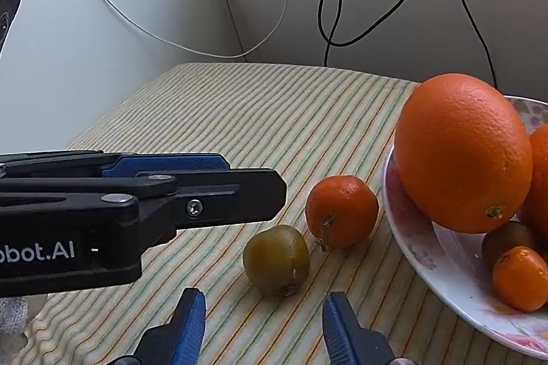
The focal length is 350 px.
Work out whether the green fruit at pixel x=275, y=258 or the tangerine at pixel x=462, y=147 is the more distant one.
It would be the green fruit.
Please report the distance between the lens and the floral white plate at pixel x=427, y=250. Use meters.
Approximately 0.137m.
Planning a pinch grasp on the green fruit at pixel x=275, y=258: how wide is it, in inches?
About 1.3in.
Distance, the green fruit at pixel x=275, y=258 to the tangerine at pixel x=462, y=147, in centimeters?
Best guess: 9.4cm.
